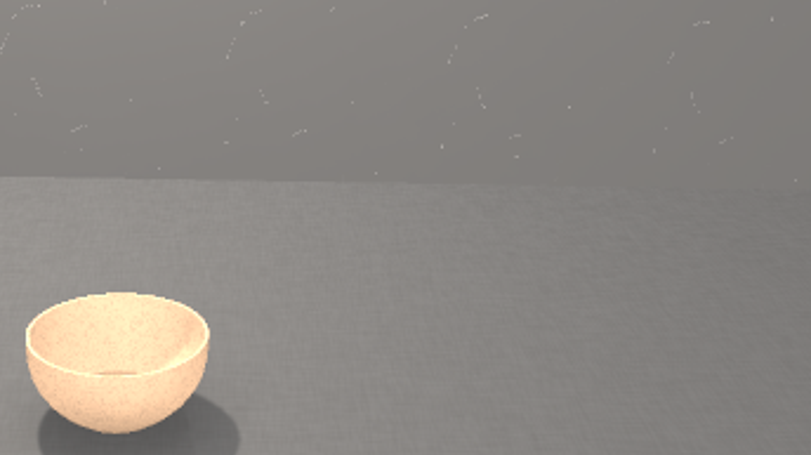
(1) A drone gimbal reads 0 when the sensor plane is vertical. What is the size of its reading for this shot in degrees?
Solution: ~22 degrees
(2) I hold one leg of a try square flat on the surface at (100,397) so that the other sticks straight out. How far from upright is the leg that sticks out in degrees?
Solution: ~82 degrees
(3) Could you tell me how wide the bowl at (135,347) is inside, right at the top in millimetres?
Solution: ~91 millimeters
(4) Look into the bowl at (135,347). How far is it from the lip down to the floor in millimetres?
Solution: ~39 millimeters
